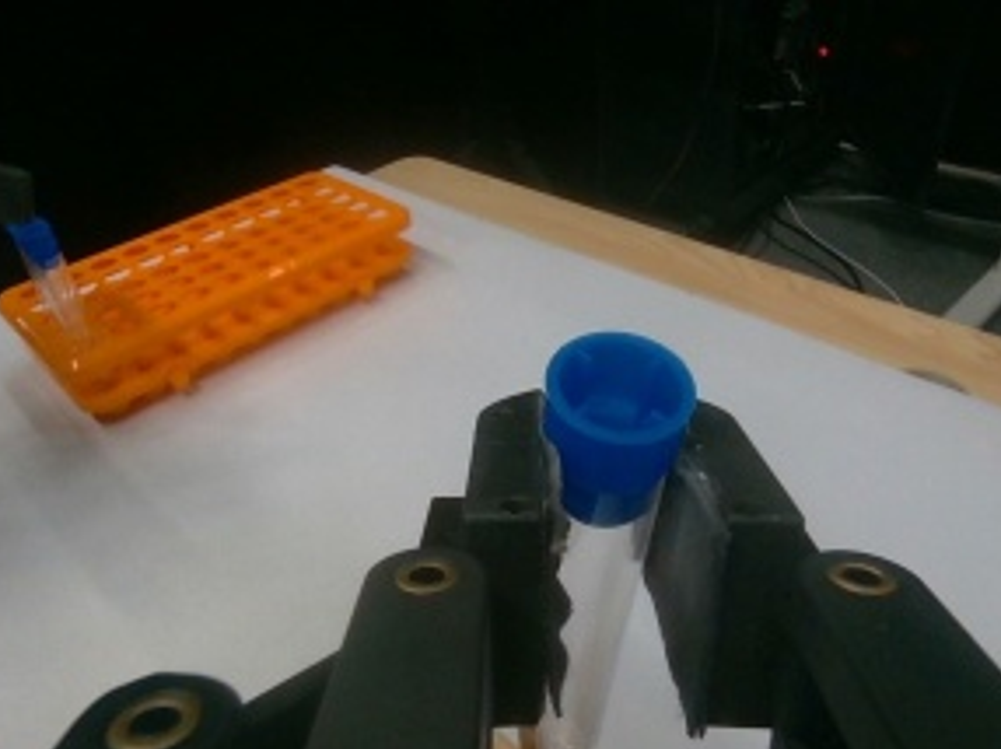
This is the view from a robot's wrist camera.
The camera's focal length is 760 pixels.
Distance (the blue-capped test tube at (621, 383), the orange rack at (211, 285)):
16.9 inches
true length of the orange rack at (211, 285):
9.2 inches
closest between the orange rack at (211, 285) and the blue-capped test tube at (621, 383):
the blue-capped test tube
